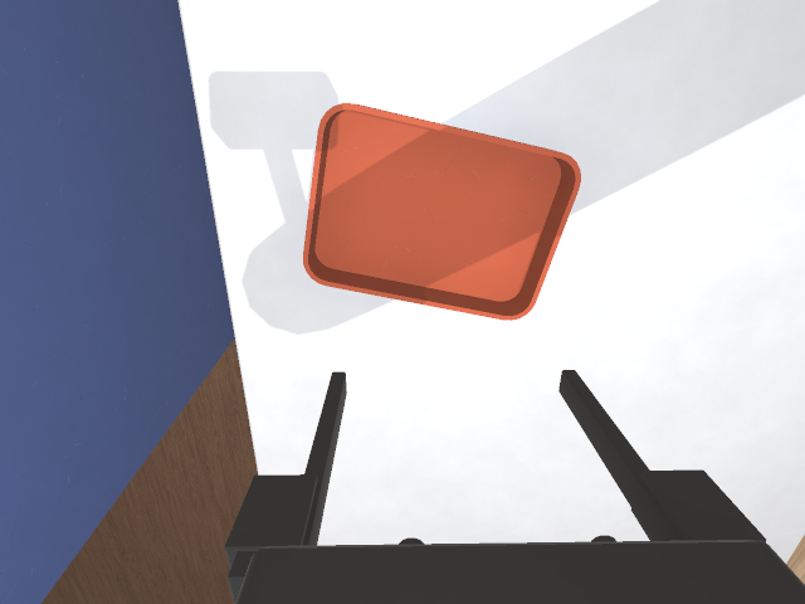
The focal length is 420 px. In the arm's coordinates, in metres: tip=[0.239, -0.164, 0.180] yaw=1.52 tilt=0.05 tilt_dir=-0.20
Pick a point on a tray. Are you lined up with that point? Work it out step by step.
Tray: at (434, 213)
Spot straight below the gripper: (423, 228)
Gap right in the image: about 0.008 m
Gap up in the image: about 0.012 m
Image right, in the arm's axes = (cos(yaw), sin(yaw)) = (cos(1.52), sin(1.52)) = (0.051, 0.999)
Image up, in the arm's axes = (-sin(yaw), cos(yaw)) = (-0.999, 0.051)
Move = gap right * image right + gap up * image up = 0.008 * (0.051, 0.999) + 0.012 * (-0.999, 0.051) = (-0.012, 0.009) m
Target = tip + move = (0.239, -0.164) + (-0.012, 0.009) = (0.227, -0.155) m
Distance to move = sqrt((-0.012)^2 + 0.009^2) = 0.015 m
Lined up (within 0.02 m)? 0.015 < 0.02, so yes
